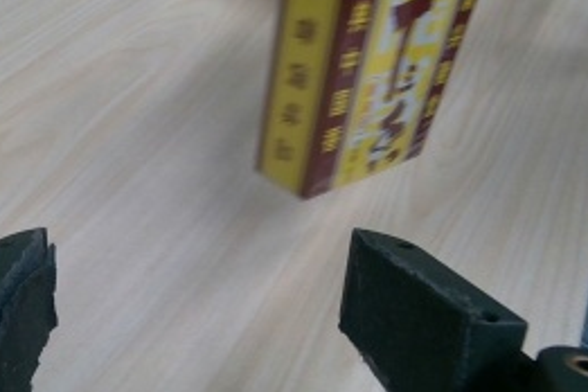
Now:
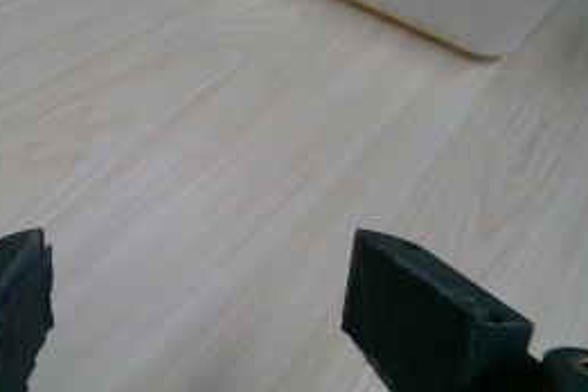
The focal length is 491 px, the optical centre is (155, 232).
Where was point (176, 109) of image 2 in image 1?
[94, 123]
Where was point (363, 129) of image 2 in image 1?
hidden
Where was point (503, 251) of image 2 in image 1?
[435, 234]
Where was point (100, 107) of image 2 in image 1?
[15, 131]
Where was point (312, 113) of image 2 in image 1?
[236, 110]
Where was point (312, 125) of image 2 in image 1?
[235, 122]
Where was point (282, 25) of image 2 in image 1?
[206, 19]
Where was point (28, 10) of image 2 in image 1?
out of view
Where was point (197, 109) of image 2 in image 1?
[115, 121]
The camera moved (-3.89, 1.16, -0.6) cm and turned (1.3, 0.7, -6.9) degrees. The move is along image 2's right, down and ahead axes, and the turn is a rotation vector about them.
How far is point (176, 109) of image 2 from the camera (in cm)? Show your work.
Match in image 1: (94, 123)
Lens distortion: small
Corrected for the turn = (94, 123) rotated by (-1.3, -0.7, 6.9) degrees = (101, 128)
Parallax in x = 101 - 176 = -75 px
Pixels from centre = 101 - 155 = -54 px
Depth = (focal length * move right - pixels from centre * move ahead) / parallax = (491 * (-3.89) - (-54) * (-0.6)) / (-75) = (-1909.99 - 32.4) / (-75) = -1942.39 / (-75) = 25.9 cm
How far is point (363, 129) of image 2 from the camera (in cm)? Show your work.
Match in image 1: hidden, so can't triangulate
Estimated depth ≈ 26.3 cm
